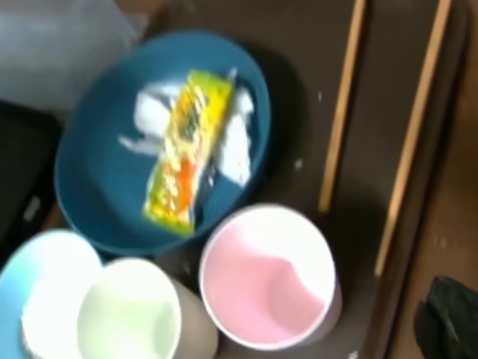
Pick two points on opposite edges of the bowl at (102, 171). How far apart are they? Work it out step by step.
Actual size ~ 19.9 cm
Edges: (79, 231), (252, 58)
Size in the image = sqrt((252 - 79)**2 + (231 - 58)**2) = 245 px
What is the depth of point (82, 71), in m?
0.463
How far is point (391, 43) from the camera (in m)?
0.374
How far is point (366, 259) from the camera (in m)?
0.313
